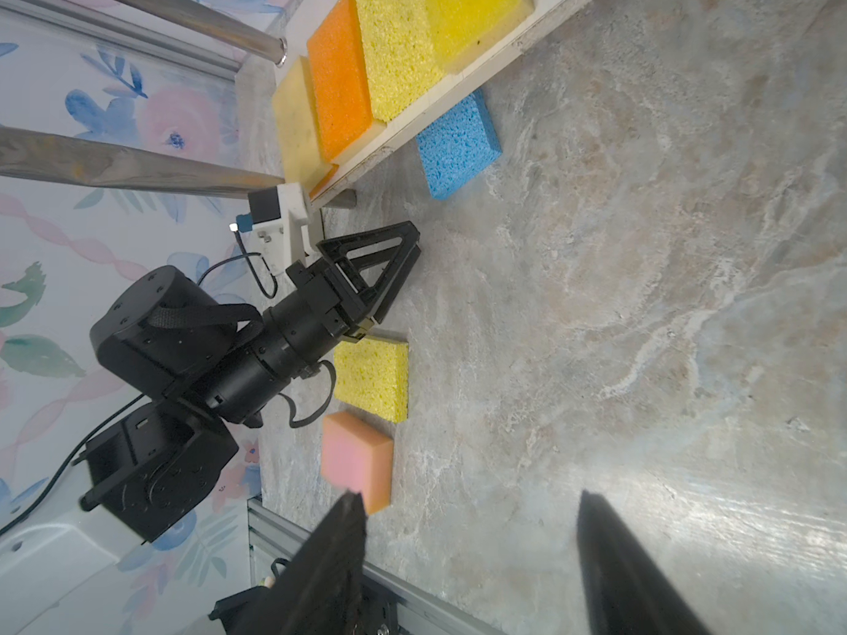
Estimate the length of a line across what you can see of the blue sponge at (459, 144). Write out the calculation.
Physical size ~ 7.8 cm
Endpoints: (425, 172), (490, 120)
Apparent size = sqrt((490 - 425)**2 + (172 - 120)**2) = 83 px
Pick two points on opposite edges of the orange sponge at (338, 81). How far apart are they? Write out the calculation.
Physical size ~ 11.8 cm
Endpoints: (324, 19), (356, 152)
Apparent size = sqrt((356 - 324)**2 + (152 - 19)**2) = 137 px
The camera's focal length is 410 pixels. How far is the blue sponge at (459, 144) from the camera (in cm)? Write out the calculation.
Distance = focal length * physical size / apparent size = 410 * 7.8 / 83 = 38.5 cm
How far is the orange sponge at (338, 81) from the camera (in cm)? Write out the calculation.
Distance = focal length * physical size / apparent size = 410 * 11.8 / 137 = 35.3 cm
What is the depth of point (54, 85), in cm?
60.2
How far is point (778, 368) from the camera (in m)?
0.227
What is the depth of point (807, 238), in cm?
21.8
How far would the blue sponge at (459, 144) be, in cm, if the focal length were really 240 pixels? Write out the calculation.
Distance = focal length * physical size / apparent size = 240 * 7.8 / 83 = 22.6 cm
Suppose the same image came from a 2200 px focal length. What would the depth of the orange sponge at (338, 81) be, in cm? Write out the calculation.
Distance = focal length * physical size / apparent size = 2200 * 11.8 / 137 = 189.5 cm
